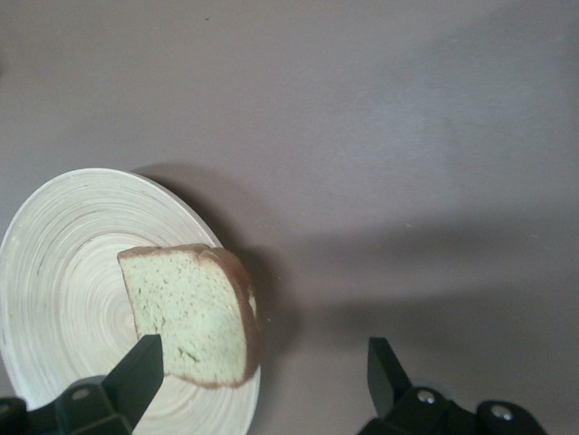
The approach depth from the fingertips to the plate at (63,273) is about 197 mm.
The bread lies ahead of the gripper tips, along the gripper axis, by 105 mm.
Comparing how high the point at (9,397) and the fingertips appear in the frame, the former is lower.
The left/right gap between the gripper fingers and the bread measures 66 mm to the left.
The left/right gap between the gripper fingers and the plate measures 224 mm to the left.
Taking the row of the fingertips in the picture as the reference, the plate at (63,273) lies above it.
